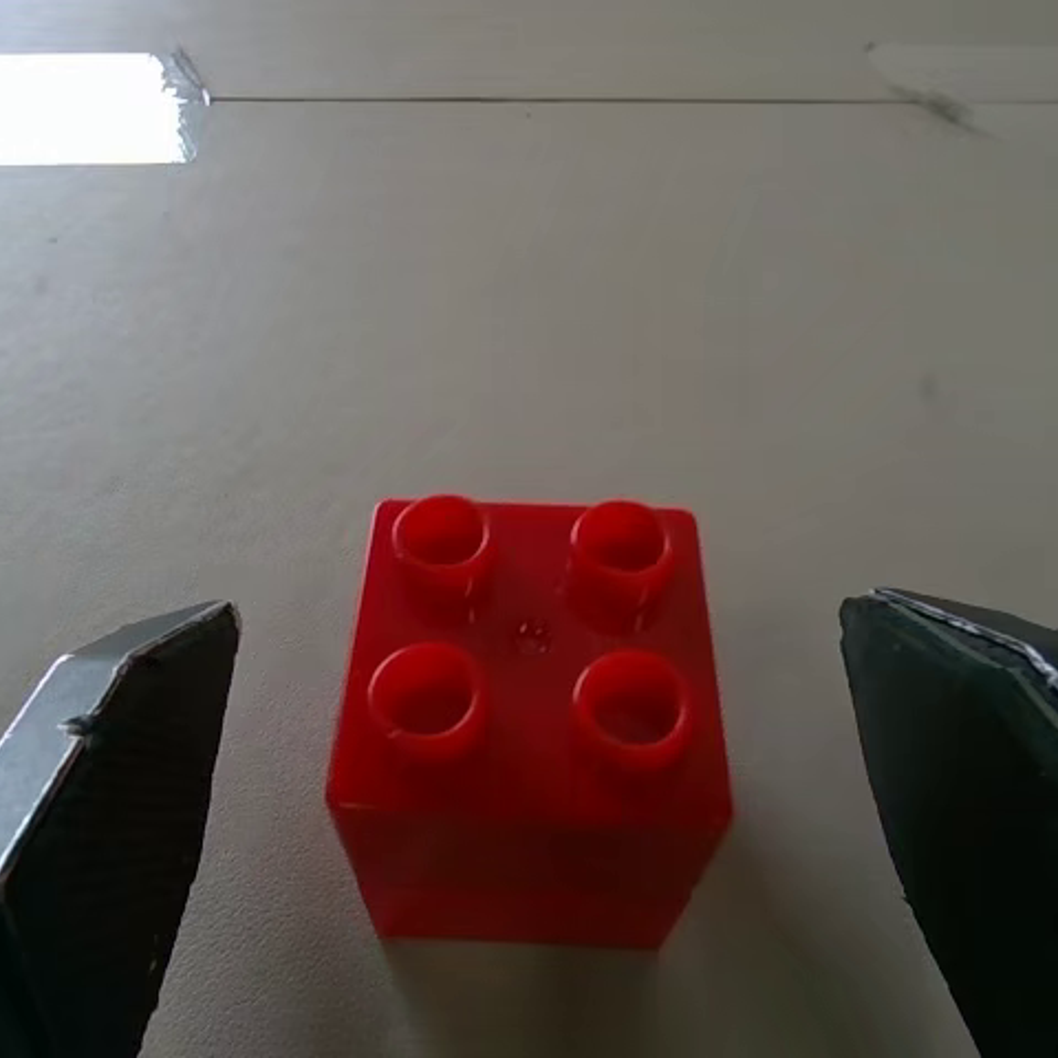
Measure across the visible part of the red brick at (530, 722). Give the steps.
Actual span ≈ 3.7 cm
Opposite edges: (337, 717), (721, 727)
Apparent span = √((721 - 337)² + (727 - 717)²) = 384 px
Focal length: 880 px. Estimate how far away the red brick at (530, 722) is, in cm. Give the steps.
Depth = focal length · actual span / apparent span = 880 · 3.7 / 384 = 8.5 cm
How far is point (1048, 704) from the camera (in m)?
0.07
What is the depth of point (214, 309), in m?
0.16
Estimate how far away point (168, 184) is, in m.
0.19
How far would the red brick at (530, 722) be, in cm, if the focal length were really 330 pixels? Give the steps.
Depth = focal length · actual span / apparent span = 330 · 3.7 / 384 = 3.2 cm
